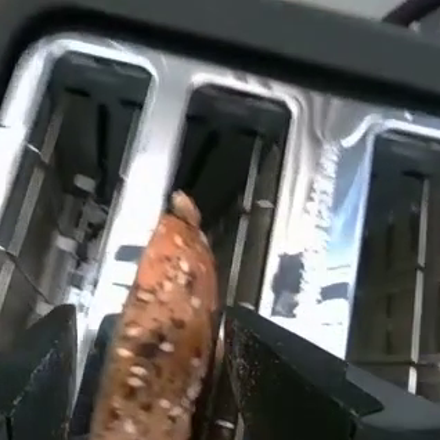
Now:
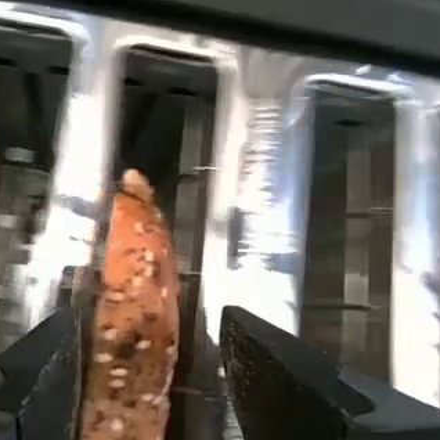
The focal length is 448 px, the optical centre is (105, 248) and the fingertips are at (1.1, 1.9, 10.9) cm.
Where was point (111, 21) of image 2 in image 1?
[183, 60]
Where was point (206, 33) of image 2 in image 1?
[274, 77]
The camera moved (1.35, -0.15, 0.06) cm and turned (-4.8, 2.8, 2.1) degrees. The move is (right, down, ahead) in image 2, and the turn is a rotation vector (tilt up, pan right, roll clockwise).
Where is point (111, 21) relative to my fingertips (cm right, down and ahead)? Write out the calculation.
In image 1: (183, 60)
Lens distortion: small
Without the rotation = (183, 60) rotated by (4.8, -2.8, -2.1) degrees = (155, 13)
Parallax in x = 155 - 111 = 44 px
Pixels from centre = 155 - 105 = 50 px
Depth = (focal length * move right - pixels from centre * move ahead) / parallax = (448 * 1.35 - 50 * 0.06) / 44 = (604.8 - 3) / 44 = 601.8 / 44 = 13.7 cm
Right of the camera = (x - centre x) * depth / focal length = (111 - 105) * 13.7 / 448 = 0.2 cm
Down from the camera = (y - centre y) * depth / focal length = (21 - 248) * 13.7 / 448 = -6.9 cm
From the fingertips = (right, down, depth) - fingertips = (0.2, -6.9, 13.7) - (1.1, 1.9, 10.9) = (-0.9, -8.8, 2.8) cm
Between the fingers? no
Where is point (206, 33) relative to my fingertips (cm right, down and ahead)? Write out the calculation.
In image 1: (274, 77)
Lens distortion: small
Without the rotation = (274, 77) rotated by (4.8, -2.8, -2.1) degrees = (248, 30)
Parallax in x = 248 - 206 = 42 px
Pixels from centre = 248 - 105 = 143 px
Depth = (focal length * move right - pixels from centre * move ahead) / parallax = (448 * 1.35 - 143 * 0.06) / 42 = (604.8 - 8.58) / 42 = 596.22 / 42 = 14.2 cm
Right of the camera = (x - centre x) * depth / focal length = (206 - 105) * 14.2 / 448 = 3.2 cm
Down from the camera = (y - centre y) * depth / focal length = (33 - 248) * 14.2 / 448 = -6.8 cm
From the fingertips = (right, down, depth) - fingertips = (3.2, -6.8, 14.2) - (1.1, 1.9, 10.9) = (2.1, -8.7, 3.3) cm
Between the fingers? no
